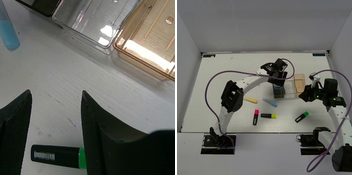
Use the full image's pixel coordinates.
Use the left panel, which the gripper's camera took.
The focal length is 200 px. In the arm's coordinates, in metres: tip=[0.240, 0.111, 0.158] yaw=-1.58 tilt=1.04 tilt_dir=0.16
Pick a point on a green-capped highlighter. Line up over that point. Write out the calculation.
Green-capped highlighter: pixel (56, 156)
Going straight down, the gripper lands at: (87, 96)
Error right in the image ≈ -0.041 m
Error up in the image ≈ -0.082 m
Image right, in the arm's axes = (cos(yaw), sin(yaw)) = (cos(-1.58), sin(-1.58)) = (-0.009, -1.000)
Image up, in the arm's axes = (-sin(yaw), cos(yaw)) = (1.000, -0.009)
Move = error right · image right + error up · image up = -0.041 · (-0.009, -1.000) + (-0.082) · (1.000, -0.009) = (-0.082, 0.042) m
New position = tip + move = (0.240, 0.111) + (-0.082, 0.042) = (0.158, 0.153) m
Length of the move = √((-0.082)² + 0.042²) = 0.092 m
Lined up before moving (within 0.02 m)? 0.092 ≥ 0.02, so no
